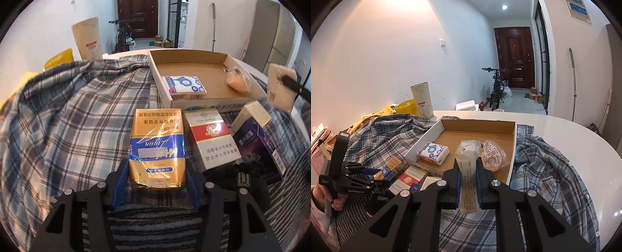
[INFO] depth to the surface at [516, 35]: 2591 mm
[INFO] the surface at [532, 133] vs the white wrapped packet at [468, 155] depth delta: 233 mm
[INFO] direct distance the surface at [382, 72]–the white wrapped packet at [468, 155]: 919 mm
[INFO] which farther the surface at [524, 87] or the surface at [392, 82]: the surface at [524, 87]
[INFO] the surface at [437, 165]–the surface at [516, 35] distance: 4178 mm
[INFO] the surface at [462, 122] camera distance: 361 mm
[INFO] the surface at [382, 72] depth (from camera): 635 mm
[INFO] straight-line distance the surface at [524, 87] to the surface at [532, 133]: 3832 mm
